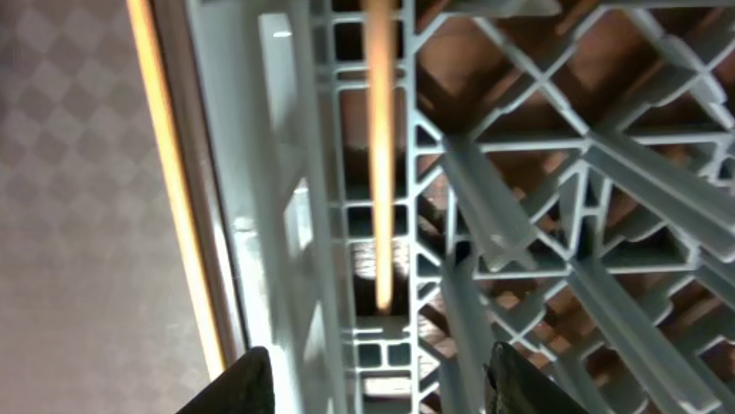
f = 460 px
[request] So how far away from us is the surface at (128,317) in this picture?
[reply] about 0.220 m
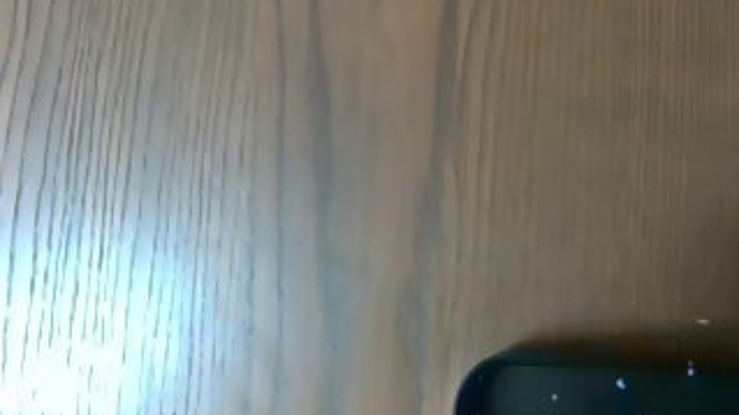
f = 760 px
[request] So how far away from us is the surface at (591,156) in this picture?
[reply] about 0.367 m
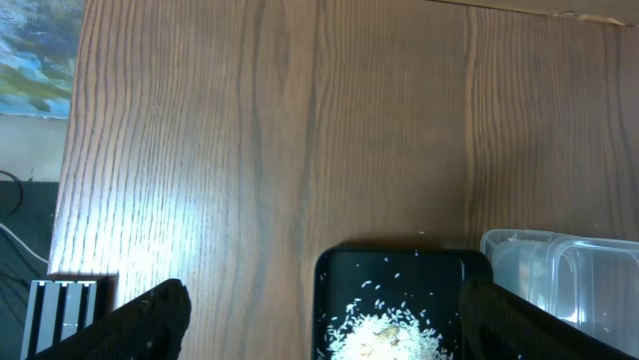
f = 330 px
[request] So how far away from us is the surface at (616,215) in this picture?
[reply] about 0.411 m
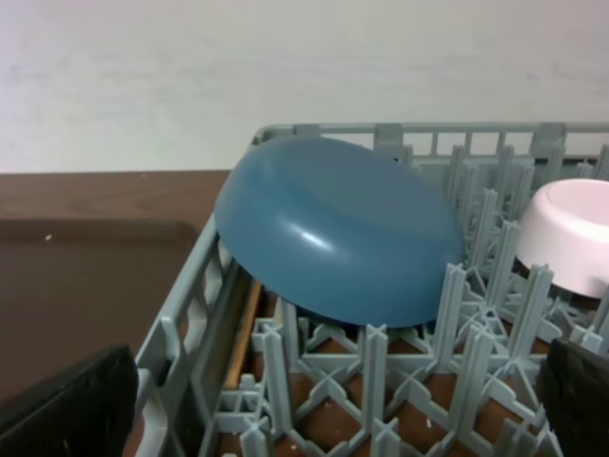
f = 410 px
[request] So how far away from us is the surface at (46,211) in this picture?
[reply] about 0.532 m
